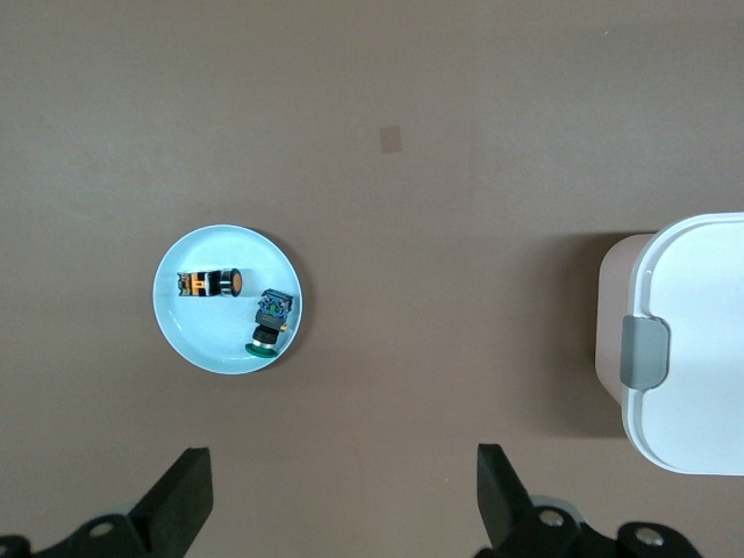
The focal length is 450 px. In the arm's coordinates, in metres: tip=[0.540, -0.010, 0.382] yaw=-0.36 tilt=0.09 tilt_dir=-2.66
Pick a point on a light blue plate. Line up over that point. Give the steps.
Light blue plate: at (210, 330)
Spot straight below the gripper: (387, 284)
Error right in the image ~ -0.224 m
Error up in the image ~ -0.055 m
Image right, in the arm's axes = (cos(yaw), sin(yaw)) = (cos(-0.36), sin(-0.36)) = (0.936, -0.352)
Image up, in the arm's axes = (-sin(yaw), cos(yaw)) = (0.352, 0.936)
Move = error right * image right + error up * image up = -0.224 * (0.936, -0.352) + (-0.055) * (0.352, 0.936) = (-0.229, 0.027) m
Goal = tip + move = (0.540, -0.010) + (-0.229, 0.027) = (0.311, 0.017) m
Length of the move = sqrt((-0.229)**2 + 0.027**2) = 0.231 m
Already lined up (within 0.02 m)? 0.231 >= 0.02, so no
